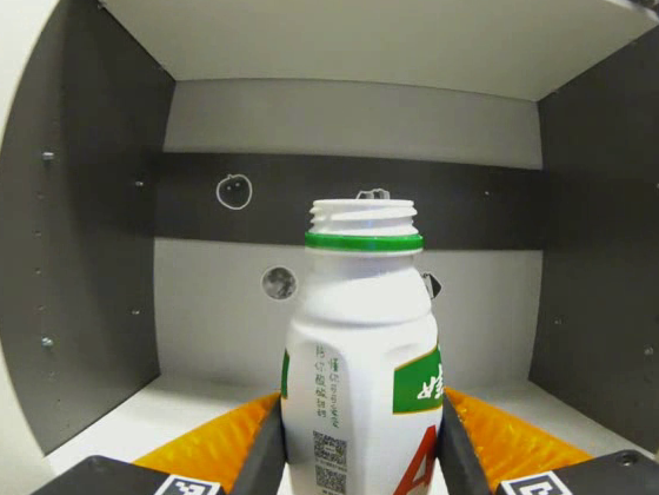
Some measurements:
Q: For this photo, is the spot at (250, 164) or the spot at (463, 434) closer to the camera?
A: The spot at (463, 434)
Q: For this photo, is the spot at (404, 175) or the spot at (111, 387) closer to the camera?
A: The spot at (111, 387)
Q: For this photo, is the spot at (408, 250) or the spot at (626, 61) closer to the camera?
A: The spot at (408, 250)
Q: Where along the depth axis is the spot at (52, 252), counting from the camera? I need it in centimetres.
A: 24cm
